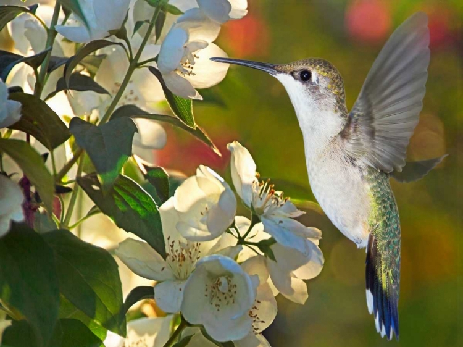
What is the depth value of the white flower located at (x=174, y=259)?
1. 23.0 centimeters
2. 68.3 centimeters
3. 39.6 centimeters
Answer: 1
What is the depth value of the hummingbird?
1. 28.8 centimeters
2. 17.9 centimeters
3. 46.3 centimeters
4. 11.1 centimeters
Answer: 1
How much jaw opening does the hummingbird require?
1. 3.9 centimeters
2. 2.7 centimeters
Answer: 1
